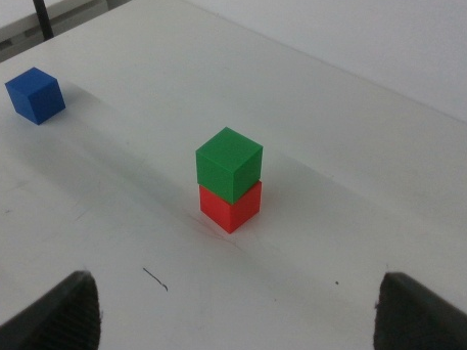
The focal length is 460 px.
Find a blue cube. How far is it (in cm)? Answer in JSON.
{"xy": [34, 88], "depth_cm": 62.4}
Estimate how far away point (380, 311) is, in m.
0.115
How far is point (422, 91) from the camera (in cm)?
67.8
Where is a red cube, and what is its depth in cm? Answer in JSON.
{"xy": [227, 214], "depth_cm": 50.7}
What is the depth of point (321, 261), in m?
0.504
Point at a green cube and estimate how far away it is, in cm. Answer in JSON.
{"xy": [229, 157], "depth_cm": 46.1}
